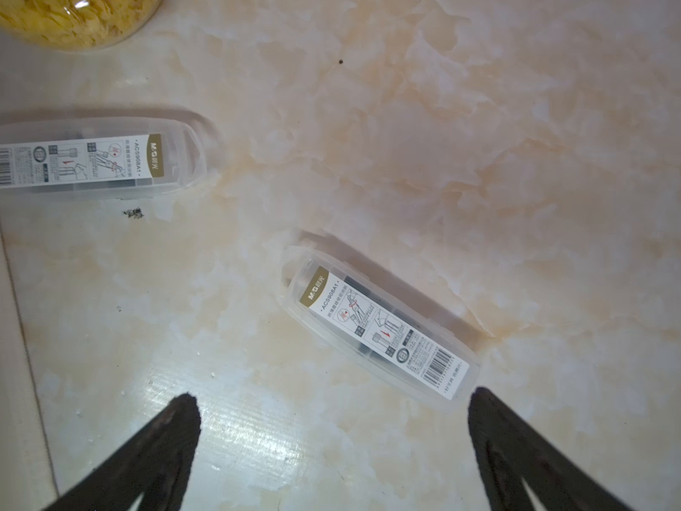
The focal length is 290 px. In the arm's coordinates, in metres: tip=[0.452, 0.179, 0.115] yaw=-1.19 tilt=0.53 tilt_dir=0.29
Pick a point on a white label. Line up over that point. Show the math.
White label: pixel (339, 304)
Spot straight below the gripper: (328, 338)
Error right in the image ≈ 0.006 m
Error up in the image ≈ 0.023 m
Image right, in the arm's axes = (cos(yaw), sin(yaw)) = (cos(-1.19), sin(-1.19)) = (0.372, -0.928)
Image up, in the arm's axes = (-sin(yaw), cos(yaw)) = (0.928, 0.372)
Move = error right · image right + error up · image up = 0.006 · (0.372, -0.928) + 0.023 · (0.928, 0.372) = (0.024, 0.003) m
New position = tip + move = (0.452, 0.179) + (0.024, 0.003) = (0.476, 0.182) m
Length of the move = √(0.024² + 0.003²) = 0.024 m
Lined up before moving (within 0.02 m)? 0.024 ≥ 0.02, so no
